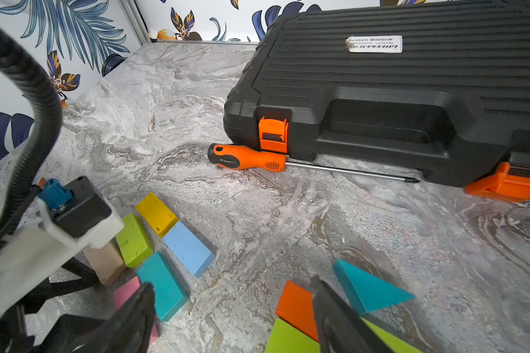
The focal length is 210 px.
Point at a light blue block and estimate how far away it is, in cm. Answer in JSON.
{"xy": [186, 246], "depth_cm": 24.1}
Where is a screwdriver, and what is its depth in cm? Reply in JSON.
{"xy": [236, 157], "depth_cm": 28.3}
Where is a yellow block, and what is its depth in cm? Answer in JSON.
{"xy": [159, 216], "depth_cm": 27.4}
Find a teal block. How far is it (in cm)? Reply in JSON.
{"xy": [371, 293], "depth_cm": 17.0}
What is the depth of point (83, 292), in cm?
24.8
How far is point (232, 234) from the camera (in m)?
0.252
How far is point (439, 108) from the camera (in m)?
0.211
